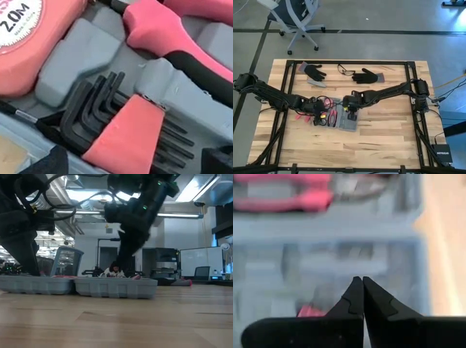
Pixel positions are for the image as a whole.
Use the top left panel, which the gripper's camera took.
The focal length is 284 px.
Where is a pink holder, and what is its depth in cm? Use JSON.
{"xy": [120, 132], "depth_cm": 10.7}
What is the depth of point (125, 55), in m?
0.125
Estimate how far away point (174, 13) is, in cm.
13.4
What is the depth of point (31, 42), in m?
0.108
